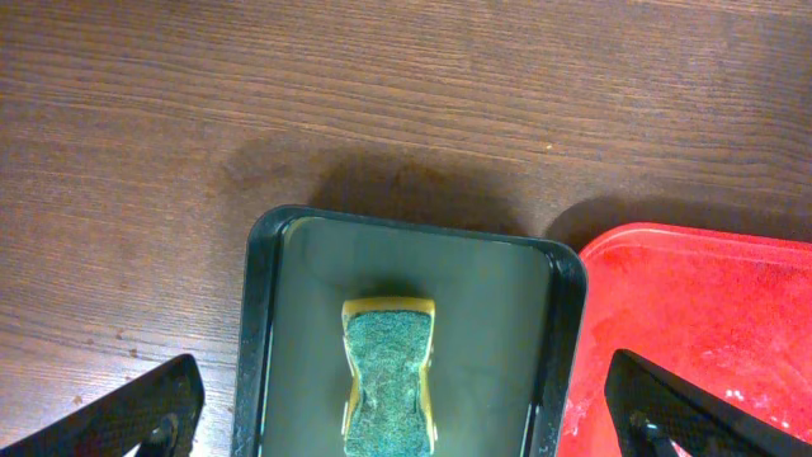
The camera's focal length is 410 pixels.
Question: Panning which way, right or left, would bring the red tray at (700, 298) through the centre of the view before it exits?
A) right
B) left
Answer: A

Question: If the wrist turned the camera away from the red tray at (700, 298), would it be turning left or right?
A) left
B) right
Answer: A

